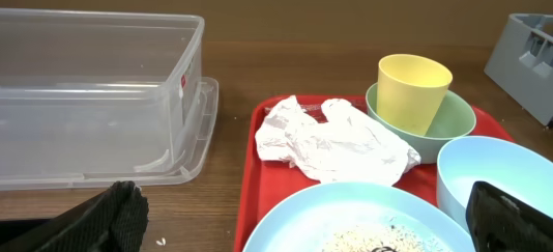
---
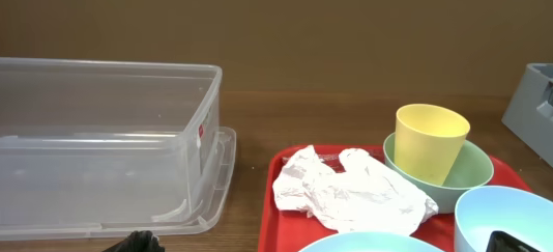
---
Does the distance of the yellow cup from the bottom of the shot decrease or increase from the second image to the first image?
increase
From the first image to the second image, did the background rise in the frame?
no
